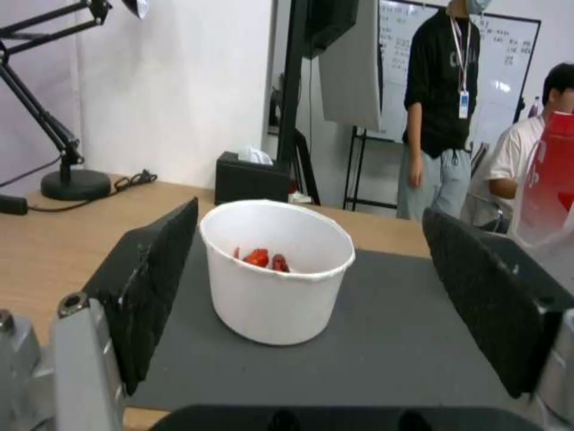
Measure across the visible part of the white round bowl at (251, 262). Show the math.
True size ≈ 19.5 cm
Edges: (203, 242), (336, 298)
Size in pixels = √((336 - 203)² + (298 - 242)²) = 144 px
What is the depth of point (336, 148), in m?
2.996
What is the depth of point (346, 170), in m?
3.044
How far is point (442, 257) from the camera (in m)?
0.113
